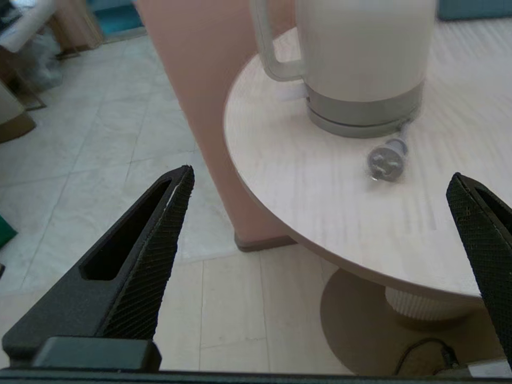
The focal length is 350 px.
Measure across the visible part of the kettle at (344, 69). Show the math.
Physical size ≈ 16.8 cm
Endpoints: (264, 69), (426, 69)
Size in the image = 426 - 264 = 162 px
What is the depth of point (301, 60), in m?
0.380
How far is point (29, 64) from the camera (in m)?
2.127
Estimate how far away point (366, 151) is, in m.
0.385
